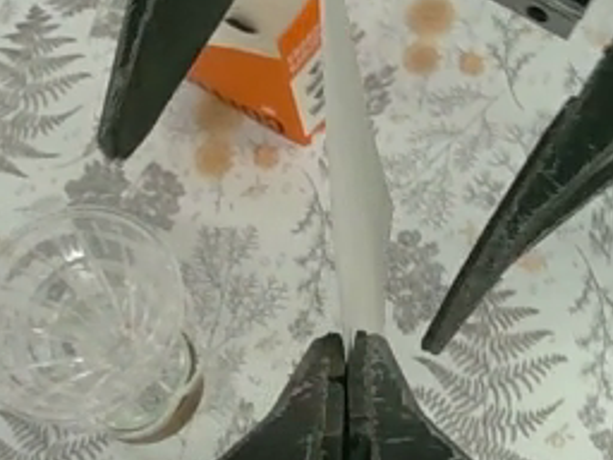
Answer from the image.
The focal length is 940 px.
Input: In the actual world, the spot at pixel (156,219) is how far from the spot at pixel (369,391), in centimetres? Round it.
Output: 59 cm
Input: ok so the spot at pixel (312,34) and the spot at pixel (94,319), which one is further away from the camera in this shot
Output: the spot at pixel (312,34)
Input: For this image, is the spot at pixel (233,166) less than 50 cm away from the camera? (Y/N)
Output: N
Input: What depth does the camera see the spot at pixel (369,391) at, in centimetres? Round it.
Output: 11 cm
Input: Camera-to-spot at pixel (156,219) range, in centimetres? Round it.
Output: 69 cm
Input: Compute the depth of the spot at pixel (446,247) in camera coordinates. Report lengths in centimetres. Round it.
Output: 66 cm
